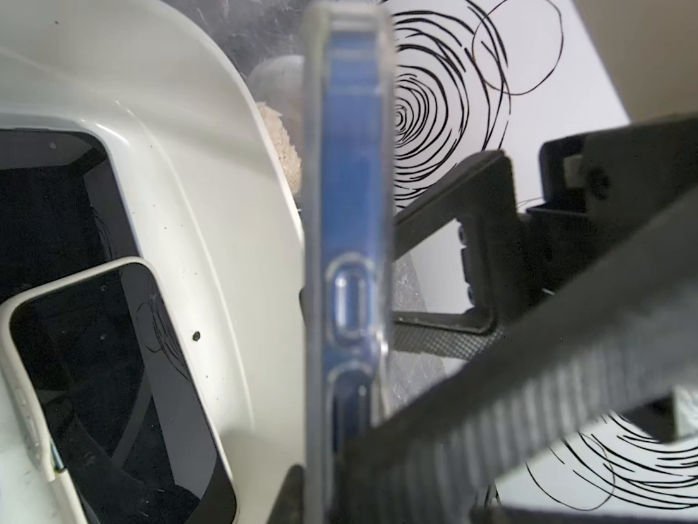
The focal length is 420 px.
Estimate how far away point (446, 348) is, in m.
0.142
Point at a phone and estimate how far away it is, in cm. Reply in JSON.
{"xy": [123, 444], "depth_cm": 19.1}
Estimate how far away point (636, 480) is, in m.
0.584
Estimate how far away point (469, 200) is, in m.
0.148
